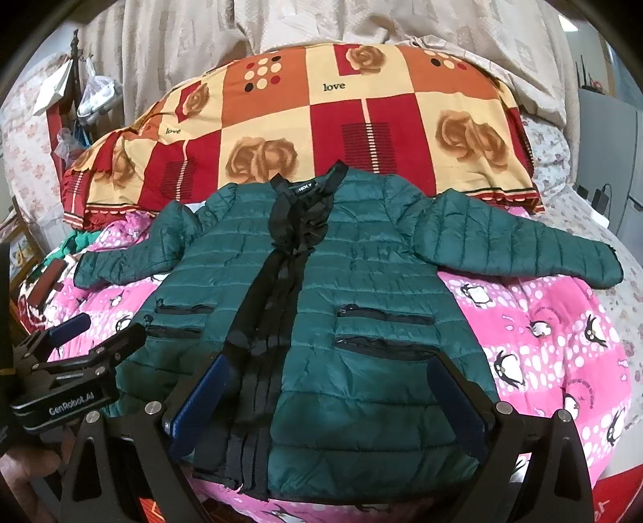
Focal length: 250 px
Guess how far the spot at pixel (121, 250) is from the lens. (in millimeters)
Around 484 mm
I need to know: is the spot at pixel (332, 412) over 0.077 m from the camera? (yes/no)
Yes
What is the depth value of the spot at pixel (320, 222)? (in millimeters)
Around 448 mm
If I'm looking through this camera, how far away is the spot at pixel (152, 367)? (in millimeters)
Around 228 mm
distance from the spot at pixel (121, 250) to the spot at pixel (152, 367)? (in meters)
Around 0.45 m
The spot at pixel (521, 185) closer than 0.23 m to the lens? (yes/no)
No
